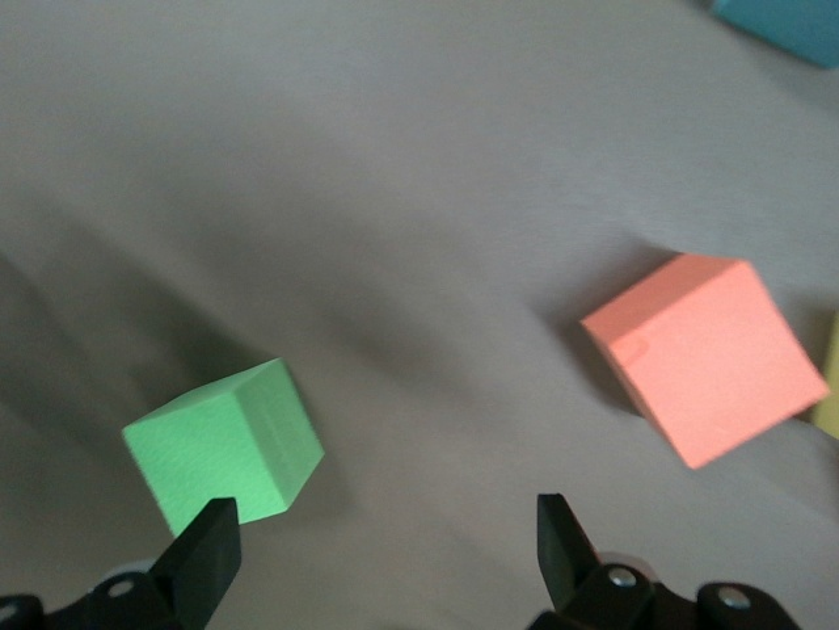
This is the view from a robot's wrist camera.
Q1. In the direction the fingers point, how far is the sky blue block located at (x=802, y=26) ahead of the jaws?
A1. 6.1 cm.

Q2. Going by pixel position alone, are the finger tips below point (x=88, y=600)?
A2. No.

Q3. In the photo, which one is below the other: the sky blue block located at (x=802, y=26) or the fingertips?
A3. The fingertips.

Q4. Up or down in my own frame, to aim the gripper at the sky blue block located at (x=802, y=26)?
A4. Up.

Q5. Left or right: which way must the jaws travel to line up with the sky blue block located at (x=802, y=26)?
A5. Right.

